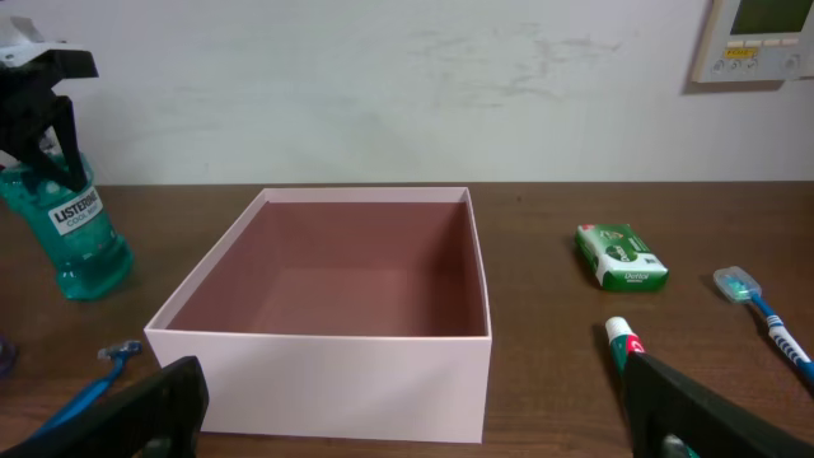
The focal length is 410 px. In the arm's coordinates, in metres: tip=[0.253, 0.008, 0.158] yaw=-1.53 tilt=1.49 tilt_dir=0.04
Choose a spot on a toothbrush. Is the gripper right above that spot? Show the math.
Toothbrush: pixel (739, 286)
Going straight down, the gripper lands: below the picture
Gap right in the picture ~ 0.295 m
Gap up in the picture ~ 0.230 m
Picture right, in the arm's axes = (cos(yaw), sin(yaw)) = (cos(-1.53), sin(-1.53)) = (0.041, -0.999)
Picture up, in the arm's axes = (-sin(yaw), cos(yaw)) = (0.999, 0.041)
Move = gap right * picture right + gap up * picture up = 0.295 * (0.041, -0.999) + 0.230 * (0.999, 0.041) = (0.242, -0.285) m
Goal = tip + move = (0.253, 0.008) + (0.242, -0.285) = (0.495, -0.277) m
Length of the move = sqrt(0.242**2 + (-0.285)**2) = 0.374 m
Lined up (within 0.02 m)? 0.374 >= 0.02, so no
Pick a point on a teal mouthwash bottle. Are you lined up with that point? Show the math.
Teal mouthwash bottle: pixel (64, 214)
Going straight down, the gripper lands: below the picture
Gap right in the picture ~ -0.308 m
Gap up in the picture ~ 0.256 m
Picture right, in the arm's axes = (cos(yaw), sin(yaw)) = (cos(-1.53), sin(-1.53)) = (0.041, -0.999)
Picture up, in the arm's axes = (-sin(yaw), cos(yaw)) = (0.999, 0.041)
Move = gap right * picture right + gap up * picture up = -0.308 * (0.041, -0.999) + 0.256 * (0.999, 0.041) = (0.243, 0.318) m
Goal = tip + move = (0.253, 0.008) + (0.243, 0.318) = (0.496, 0.326) m
Length of the move = sqrt(0.243**2 + 0.318**2) = 0.400 m
Lined up (within 0.02 m)? 0.400 >= 0.02, so no
